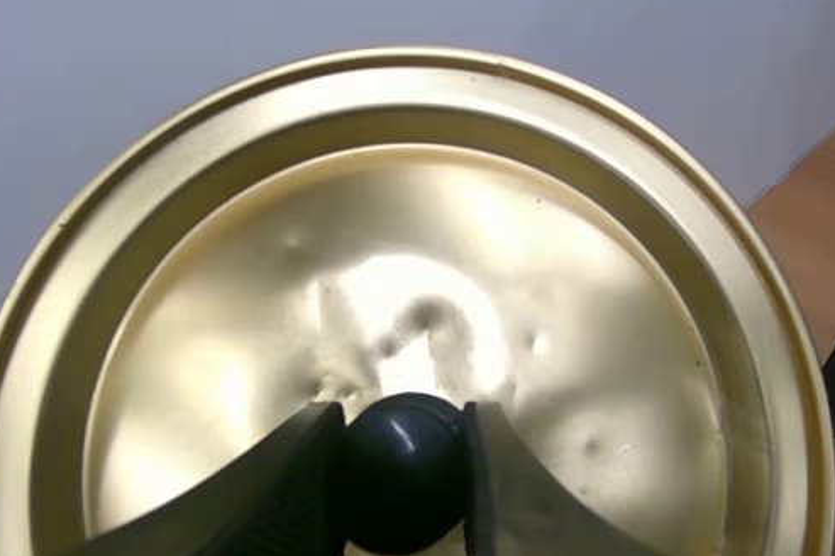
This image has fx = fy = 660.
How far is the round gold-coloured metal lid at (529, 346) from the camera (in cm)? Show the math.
Physical span ≈ 16.1 cm
Edges: (13, 296), (819, 375)
Apparent span = sqrt((819 - 13)^2 + (375 - 296)^2) = 810 px
Distance from the camera = focal length * physical span / apparent span = 660 * 16.1 / 810 = 13.1 cm
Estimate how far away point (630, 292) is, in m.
0.144
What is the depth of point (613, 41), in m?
0.451
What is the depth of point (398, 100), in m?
0.140
